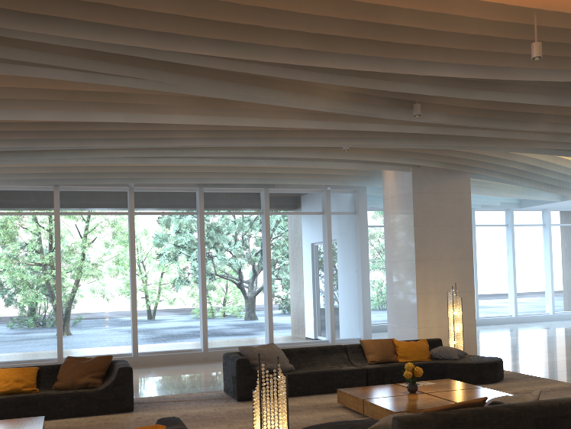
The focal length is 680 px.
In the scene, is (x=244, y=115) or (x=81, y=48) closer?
(x=81, y=48)

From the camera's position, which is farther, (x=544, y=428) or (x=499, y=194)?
(x=499, y=194)

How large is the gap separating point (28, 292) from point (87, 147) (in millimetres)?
4634

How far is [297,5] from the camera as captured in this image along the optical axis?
18.1 feet

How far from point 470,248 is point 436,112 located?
5.04 m

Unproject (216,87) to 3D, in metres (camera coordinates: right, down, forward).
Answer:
(-0.68, -1.24, 6.75)

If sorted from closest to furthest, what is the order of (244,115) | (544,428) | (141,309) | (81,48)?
(544,428), (81,48), (244,115), (141,309)

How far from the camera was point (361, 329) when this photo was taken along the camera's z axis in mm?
14668

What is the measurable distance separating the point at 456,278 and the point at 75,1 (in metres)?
9.29

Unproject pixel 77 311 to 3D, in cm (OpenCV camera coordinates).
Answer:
(-401, 187, 1306)

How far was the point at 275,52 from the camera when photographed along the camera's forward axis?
19.5ft

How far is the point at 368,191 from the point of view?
15.9 metres

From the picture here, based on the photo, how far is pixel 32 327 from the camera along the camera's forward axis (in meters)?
12.8

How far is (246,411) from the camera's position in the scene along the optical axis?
818 cm

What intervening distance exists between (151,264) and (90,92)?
636cm

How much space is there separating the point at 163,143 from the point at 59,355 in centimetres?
552

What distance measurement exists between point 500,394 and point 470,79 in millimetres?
3510

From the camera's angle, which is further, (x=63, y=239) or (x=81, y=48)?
(x=63, y=239)

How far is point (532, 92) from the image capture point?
7567 mm

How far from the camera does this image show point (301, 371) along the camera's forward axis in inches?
373

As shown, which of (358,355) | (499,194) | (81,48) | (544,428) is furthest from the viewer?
(499,194)

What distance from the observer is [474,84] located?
288 inches

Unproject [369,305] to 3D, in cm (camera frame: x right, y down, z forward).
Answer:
(185, 199, 1467)
